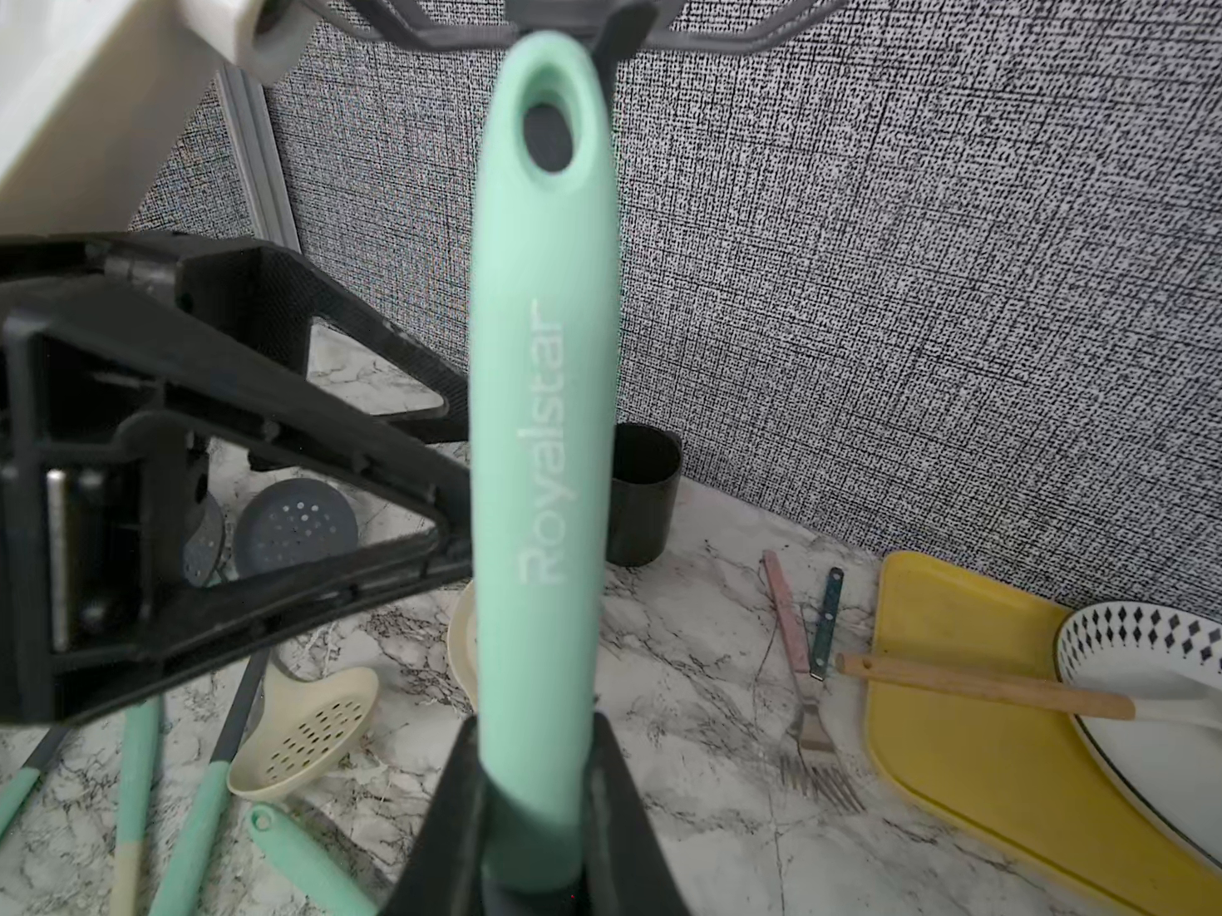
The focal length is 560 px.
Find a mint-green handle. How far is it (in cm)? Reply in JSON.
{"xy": [542, 296], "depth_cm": 5.8}
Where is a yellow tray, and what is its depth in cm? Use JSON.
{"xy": [997, 767], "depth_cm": 39.0}
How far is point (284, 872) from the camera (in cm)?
33.5
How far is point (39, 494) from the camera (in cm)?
8.1
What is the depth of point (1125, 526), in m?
0.439
